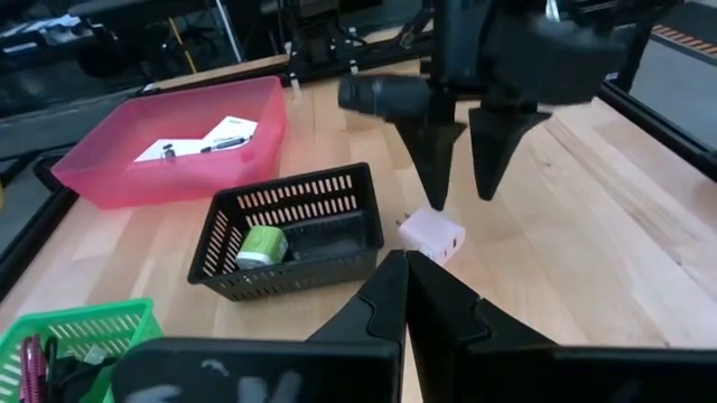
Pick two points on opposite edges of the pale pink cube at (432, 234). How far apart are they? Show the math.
Physical size: about 5.1 cm
Endpoints: (409, 216), (455, 253)
Size in the image = sqrt((455 - 409)^2 + (253 - 216)^2) = 59 px
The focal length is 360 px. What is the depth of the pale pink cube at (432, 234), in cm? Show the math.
Depth = focal length * physical size / size in the image = 360 * 5.1 / 59 = 31.1 cm
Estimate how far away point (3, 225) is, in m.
1.993
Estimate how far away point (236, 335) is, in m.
0.296
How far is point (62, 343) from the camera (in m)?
0.282
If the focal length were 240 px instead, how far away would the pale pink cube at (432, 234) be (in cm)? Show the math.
Depth = focal length * physical size / size in the image = 240 * 5.1 / 59 = 20.7 cm
